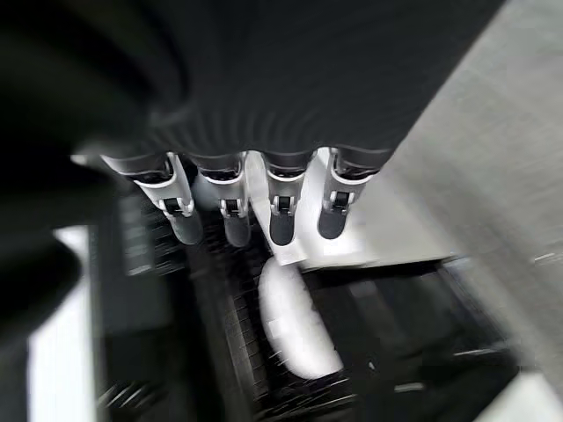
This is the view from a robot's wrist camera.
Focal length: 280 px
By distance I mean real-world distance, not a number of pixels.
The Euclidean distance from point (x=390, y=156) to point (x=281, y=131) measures 4.1 cm.
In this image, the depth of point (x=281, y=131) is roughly 6.7 cm.
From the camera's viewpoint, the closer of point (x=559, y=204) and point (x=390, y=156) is point (x=390, y=156).
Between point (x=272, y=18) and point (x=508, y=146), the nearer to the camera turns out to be point (x=272, y=18).
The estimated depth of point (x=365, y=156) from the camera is 8.4 cm.
